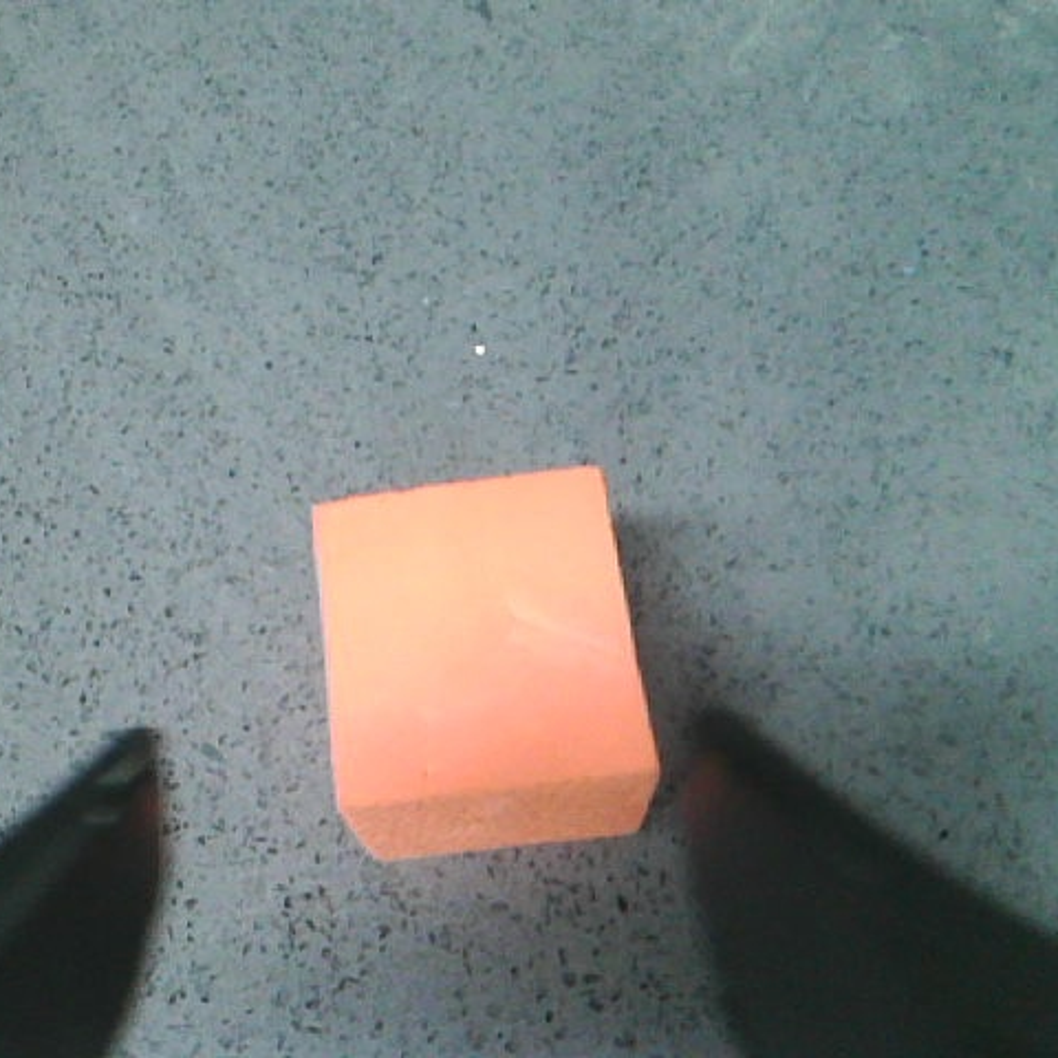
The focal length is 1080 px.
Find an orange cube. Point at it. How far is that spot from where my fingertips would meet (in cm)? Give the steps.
Where the fingertips would meet: pixel (448, 801), depth ~ 11.7 cm
Orange cube: pixel (488, 706), depth ~ 19.9 cm
Forward = object depth - fingertip depth = 19.9 - 11.7 = 8.2 cm
Right of the fingertips ~ 0.9 cm
Down from the fingertips ~ 0.5 cm
Total distance = sqrt(forward**2 + right**2 + down**2) = sqrt(8.2**2 + 0.9**2 + 0.5**2) = 8.3 cm
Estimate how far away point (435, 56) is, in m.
0.369
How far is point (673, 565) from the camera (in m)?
0.275
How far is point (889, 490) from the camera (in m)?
0.279
